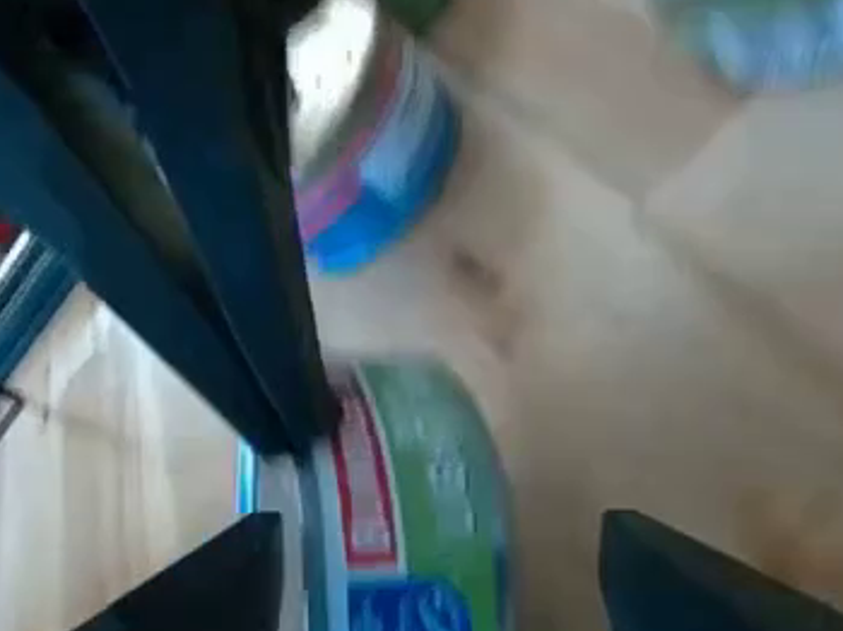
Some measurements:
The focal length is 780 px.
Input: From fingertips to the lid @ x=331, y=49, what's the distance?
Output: 18.9 centimetres.
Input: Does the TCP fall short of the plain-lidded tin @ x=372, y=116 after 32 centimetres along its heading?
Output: No.
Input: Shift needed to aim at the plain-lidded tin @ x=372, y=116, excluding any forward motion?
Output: 1.3 centimetres to the left, then 5.9 centimetres up.
